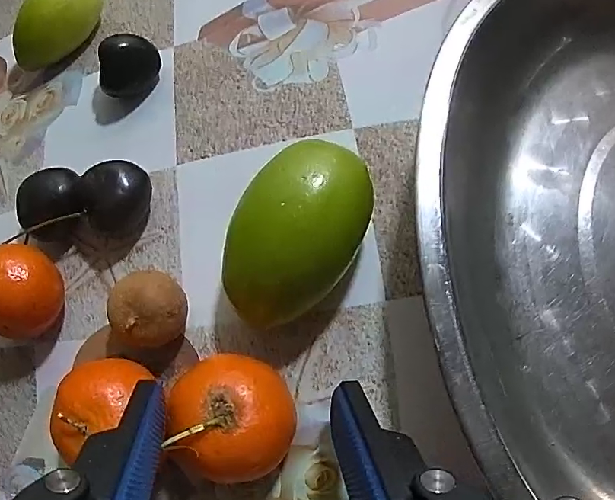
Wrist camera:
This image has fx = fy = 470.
Point to the steel bowl, then give the depth in centimetres.
Answer:
(x=474, y=116), 13.4 centimeters
how far away is the large green fruit at (x=297, y=232) from the camera in this shot
Answer in a sentence.
Answer:
It's roughly 12.0 centimeters from the lens.
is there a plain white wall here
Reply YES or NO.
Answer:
NO
